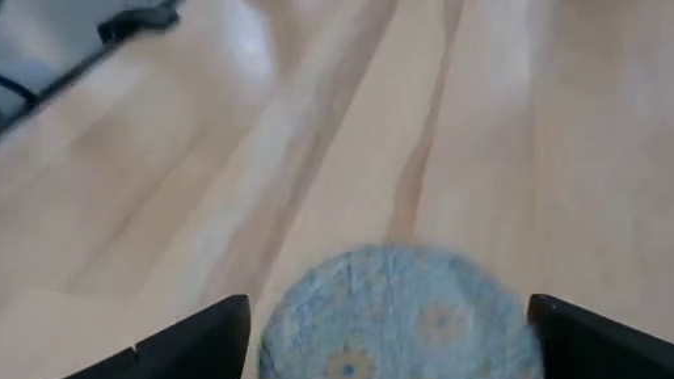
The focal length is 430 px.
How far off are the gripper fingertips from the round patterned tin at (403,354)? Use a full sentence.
Distance from the claw tips to the round patterned tin at (403,354) is estimated at 26 mm.
